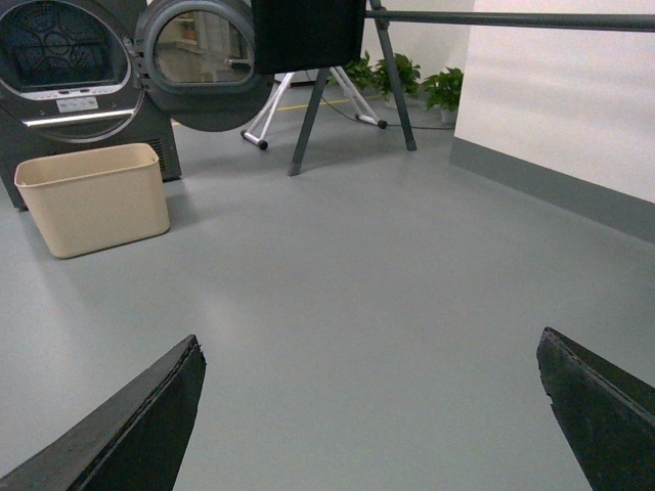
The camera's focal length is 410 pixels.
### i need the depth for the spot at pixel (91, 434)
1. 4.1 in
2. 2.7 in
2.

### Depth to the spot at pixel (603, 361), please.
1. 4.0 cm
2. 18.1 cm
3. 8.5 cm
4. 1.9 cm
3.

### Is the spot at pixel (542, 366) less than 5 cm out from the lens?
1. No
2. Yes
1.

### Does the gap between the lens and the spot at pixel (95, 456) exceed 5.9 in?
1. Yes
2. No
2.

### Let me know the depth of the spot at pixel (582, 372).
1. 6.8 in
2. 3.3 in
2.

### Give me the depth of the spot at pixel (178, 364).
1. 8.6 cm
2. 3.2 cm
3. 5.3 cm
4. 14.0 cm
1.

